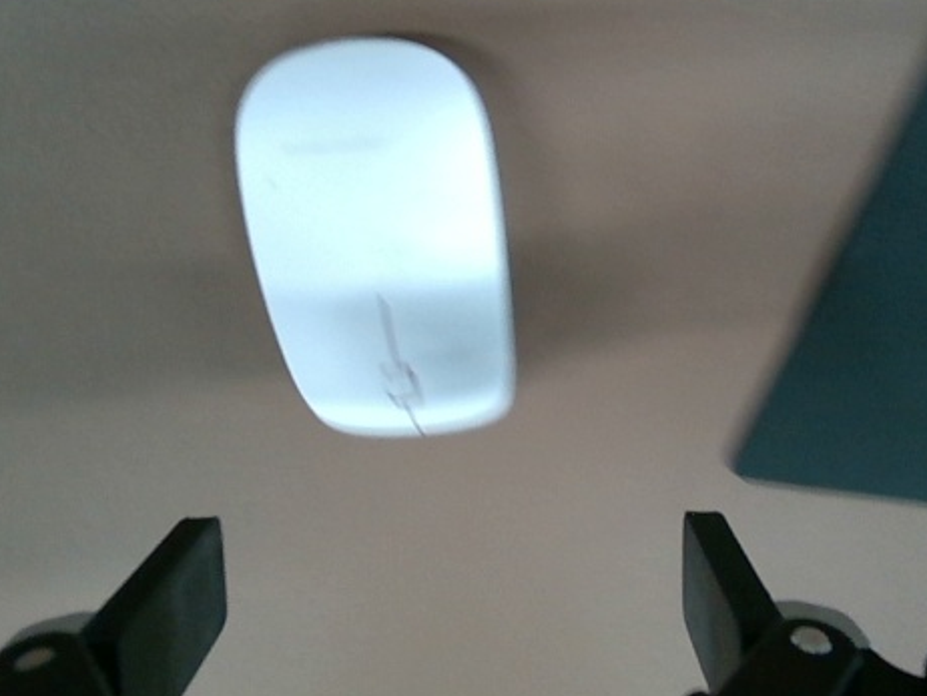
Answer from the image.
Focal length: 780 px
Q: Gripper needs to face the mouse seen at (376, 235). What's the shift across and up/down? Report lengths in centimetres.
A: left by 2.2 / up by 5.9
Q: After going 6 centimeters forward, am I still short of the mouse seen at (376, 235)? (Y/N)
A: N
